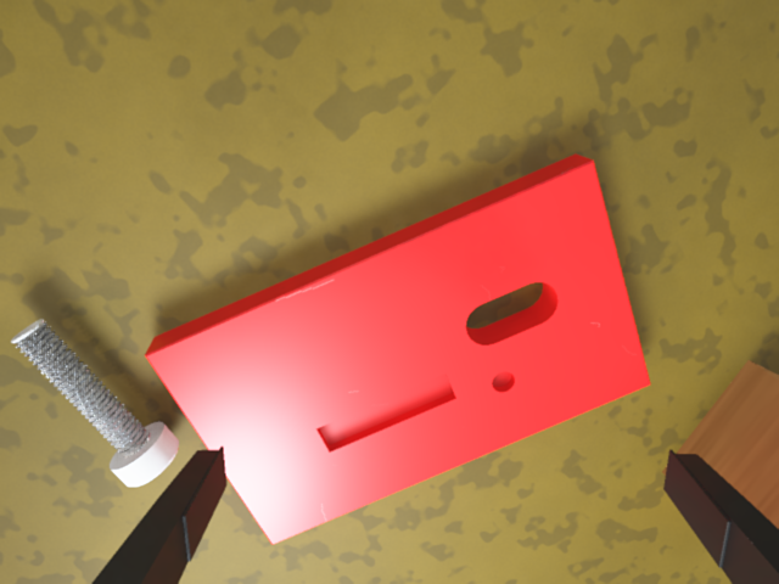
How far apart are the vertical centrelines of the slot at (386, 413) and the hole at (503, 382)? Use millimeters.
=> About 38 mm.
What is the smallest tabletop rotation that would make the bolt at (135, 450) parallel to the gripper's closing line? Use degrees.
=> About 61°.
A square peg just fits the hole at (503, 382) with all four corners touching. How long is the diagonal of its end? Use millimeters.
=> About 7 mm.
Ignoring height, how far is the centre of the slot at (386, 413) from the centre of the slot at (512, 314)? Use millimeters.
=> About 49 mm.
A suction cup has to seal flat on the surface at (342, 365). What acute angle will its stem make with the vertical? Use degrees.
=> About 0°.
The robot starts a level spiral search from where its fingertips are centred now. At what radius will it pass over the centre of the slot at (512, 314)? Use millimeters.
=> About 34 mm.
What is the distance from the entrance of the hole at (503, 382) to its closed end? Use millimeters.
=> About 3 mm.
